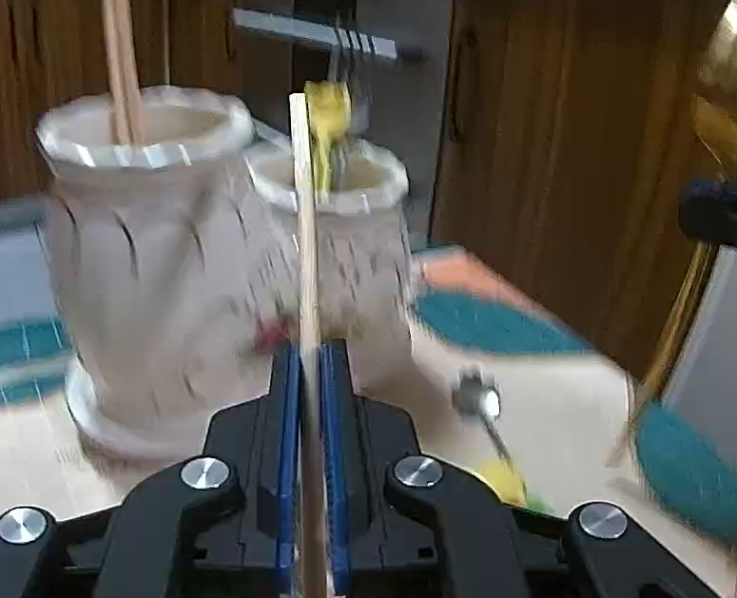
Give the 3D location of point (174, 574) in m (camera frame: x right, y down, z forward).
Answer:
(-0.023, 0.035, 0.064)

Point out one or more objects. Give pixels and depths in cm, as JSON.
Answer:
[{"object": "holder", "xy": [161, 280], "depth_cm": 19.8}, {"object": "chopstick", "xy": [308, 204], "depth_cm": 15.5}]

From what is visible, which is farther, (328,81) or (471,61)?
(328,81)

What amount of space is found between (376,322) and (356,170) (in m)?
0.08

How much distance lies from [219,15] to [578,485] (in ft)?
4.05

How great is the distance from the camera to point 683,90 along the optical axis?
18.91 inches

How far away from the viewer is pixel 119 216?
186mm

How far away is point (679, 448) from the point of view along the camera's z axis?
288 mm

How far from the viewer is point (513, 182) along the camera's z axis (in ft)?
2.27

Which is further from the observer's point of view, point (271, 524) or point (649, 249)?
point (649, 249)

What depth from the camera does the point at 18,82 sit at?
1240 mm

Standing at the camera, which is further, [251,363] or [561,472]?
[561,472]

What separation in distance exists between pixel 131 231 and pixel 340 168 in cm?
13.7

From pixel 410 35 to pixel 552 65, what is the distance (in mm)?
238

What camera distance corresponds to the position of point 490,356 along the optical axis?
1.162 ft

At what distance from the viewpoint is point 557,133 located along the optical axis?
61.8 centimetres

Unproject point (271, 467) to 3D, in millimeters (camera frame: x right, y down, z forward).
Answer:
(-14, 26, 86)

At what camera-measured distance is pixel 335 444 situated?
0.302ft
